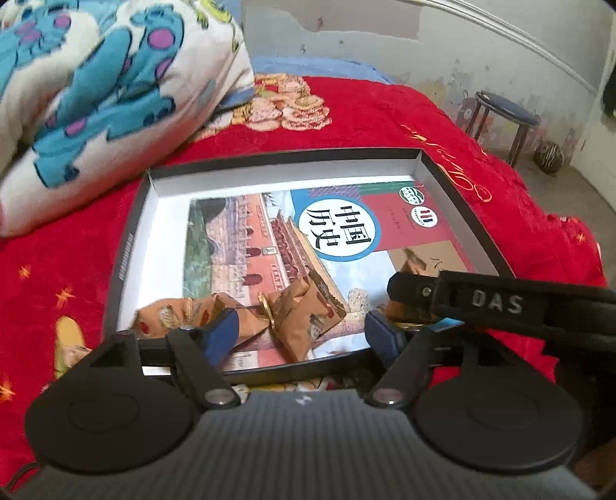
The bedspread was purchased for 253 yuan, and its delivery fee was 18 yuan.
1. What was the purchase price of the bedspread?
The purchase price of the bedspread was 253 yuan.
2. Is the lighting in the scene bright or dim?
Bright
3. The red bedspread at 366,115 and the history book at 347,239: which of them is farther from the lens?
the red bedspread
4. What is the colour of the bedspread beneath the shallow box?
Red
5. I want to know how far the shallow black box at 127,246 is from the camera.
8.4 in
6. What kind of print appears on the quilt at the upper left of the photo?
Blue cartoon figures
